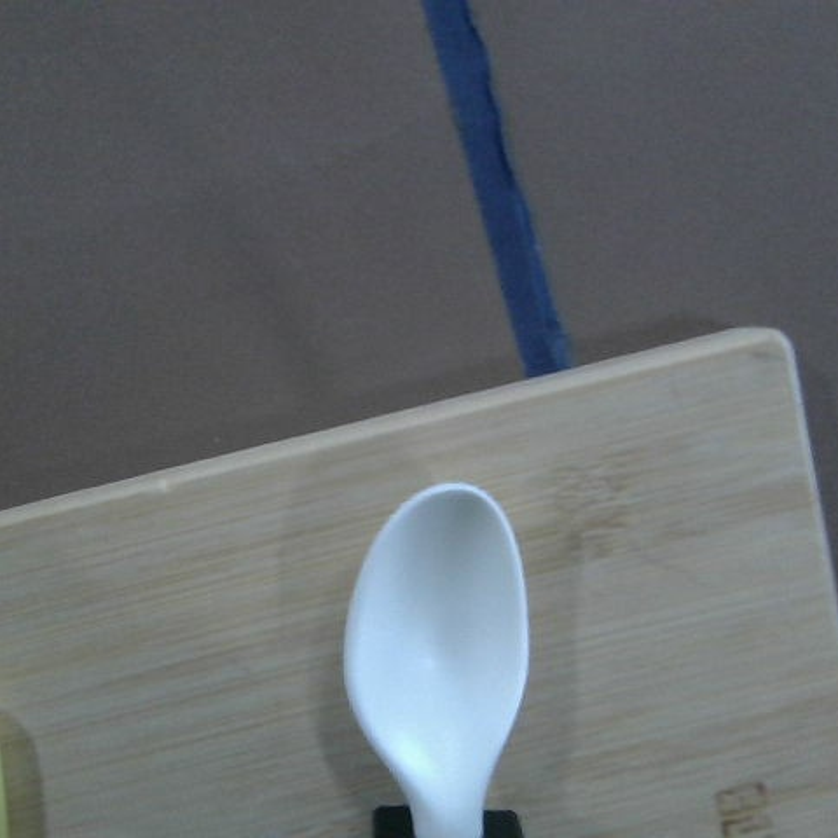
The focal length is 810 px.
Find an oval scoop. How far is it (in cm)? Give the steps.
Pixel: (437, 620)
Endpoints: (344, 660), (528, 660)
Apparent size = 528 − 344 = 184 px
Real size ≈ 3.3 cm
Distance = focal length × real size / apparent size = 810 × 3.3 / 184 = 14.5 cm
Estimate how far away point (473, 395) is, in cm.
15.6
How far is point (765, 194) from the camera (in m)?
0.164
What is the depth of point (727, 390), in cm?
15.0
